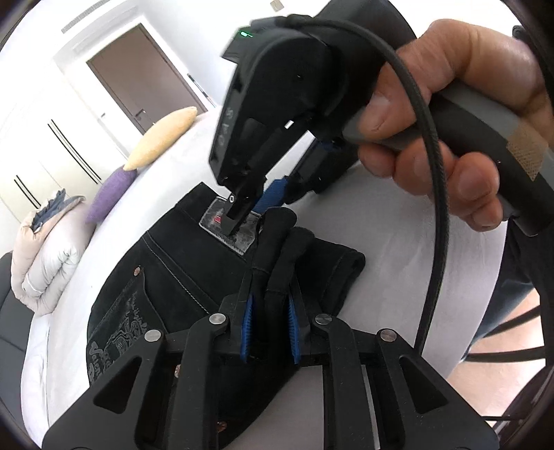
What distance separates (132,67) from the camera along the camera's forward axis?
1.981m

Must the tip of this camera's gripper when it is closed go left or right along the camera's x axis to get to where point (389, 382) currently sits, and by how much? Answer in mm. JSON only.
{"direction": "right", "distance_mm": 36}

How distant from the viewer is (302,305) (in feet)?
0.281

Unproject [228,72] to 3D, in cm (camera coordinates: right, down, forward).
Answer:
(-45.6, -169.0, 188.3)

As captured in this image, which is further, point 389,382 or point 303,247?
point 303,247

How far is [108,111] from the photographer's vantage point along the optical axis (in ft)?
6.815

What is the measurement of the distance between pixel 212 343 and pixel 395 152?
110 millimetres

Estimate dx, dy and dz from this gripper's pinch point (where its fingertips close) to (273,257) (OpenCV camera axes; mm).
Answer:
(2, -19, -25)

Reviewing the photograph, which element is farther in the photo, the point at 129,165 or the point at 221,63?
the point at 221,63

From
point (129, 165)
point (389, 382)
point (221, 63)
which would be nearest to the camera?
point (389, 382)

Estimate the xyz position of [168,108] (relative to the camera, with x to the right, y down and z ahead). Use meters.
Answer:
(-1.553, -1.782, 2.652)

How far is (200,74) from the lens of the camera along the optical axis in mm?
2316

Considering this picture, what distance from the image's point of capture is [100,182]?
2082mm

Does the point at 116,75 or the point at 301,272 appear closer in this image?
the point at 301,272

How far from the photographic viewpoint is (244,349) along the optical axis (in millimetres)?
64

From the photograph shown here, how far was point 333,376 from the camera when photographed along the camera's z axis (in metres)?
0.048

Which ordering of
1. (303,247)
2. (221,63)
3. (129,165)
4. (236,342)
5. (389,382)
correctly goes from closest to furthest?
(389,382)
(236,342)
(303,247)
(129,165)
(221,63)

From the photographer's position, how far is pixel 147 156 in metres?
0.882

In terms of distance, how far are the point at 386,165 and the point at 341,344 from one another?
7.8 centimetres

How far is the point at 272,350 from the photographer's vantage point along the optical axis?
9.3 centimetres

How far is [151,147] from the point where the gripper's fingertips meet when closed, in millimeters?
1023

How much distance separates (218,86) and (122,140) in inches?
63.48

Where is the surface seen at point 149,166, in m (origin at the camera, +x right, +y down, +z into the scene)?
(-0.624, -0.304, 0.951)

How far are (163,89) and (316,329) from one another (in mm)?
3547

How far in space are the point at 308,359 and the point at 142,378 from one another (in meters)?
0.056

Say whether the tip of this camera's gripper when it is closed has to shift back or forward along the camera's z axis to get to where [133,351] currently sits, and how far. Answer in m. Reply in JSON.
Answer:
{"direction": "back", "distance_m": 0.077}

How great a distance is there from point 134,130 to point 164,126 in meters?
2.357
